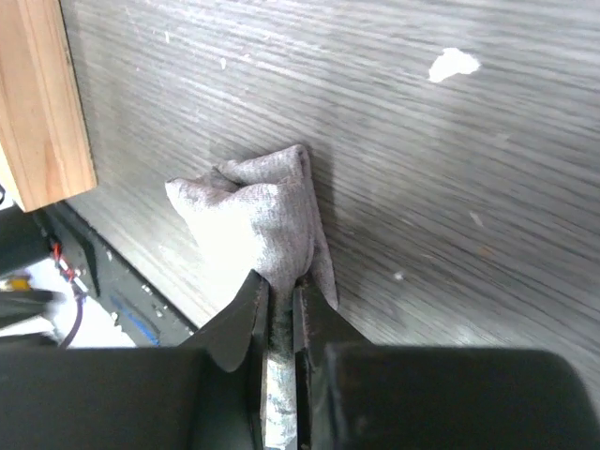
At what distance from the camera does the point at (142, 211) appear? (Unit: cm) The point at (142, 211) sits about 24.6 centimeters away.
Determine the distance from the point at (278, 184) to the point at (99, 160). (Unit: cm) Around 18.7 centimeters, point to point.
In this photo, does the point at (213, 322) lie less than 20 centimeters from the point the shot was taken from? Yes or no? yes
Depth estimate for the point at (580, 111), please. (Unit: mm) Roughly 79 millimeters.
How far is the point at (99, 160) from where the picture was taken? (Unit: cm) Depth: 26.0 centimeters.
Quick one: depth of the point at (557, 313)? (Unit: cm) Roughly 9.8 centimeters.
